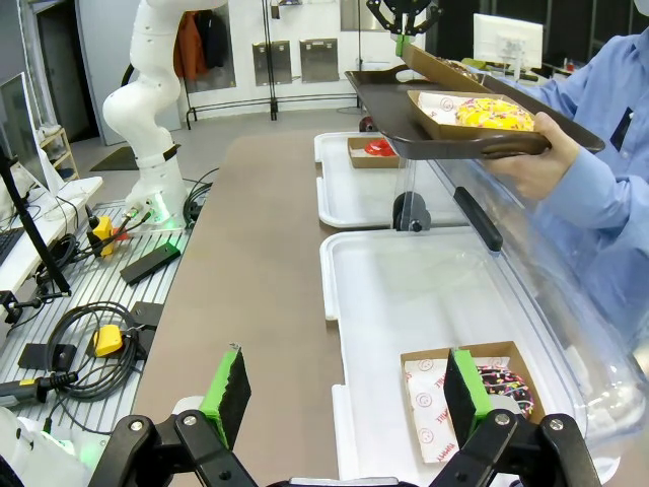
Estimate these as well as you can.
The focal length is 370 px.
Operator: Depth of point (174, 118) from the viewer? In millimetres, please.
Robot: 3848 mm
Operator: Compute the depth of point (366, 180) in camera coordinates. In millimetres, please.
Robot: 787 mm
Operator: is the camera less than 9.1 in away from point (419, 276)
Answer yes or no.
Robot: No
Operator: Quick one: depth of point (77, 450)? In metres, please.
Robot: 0.427 m
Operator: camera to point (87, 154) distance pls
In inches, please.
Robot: 144.1 in
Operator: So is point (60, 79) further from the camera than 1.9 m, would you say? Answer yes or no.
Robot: Yes
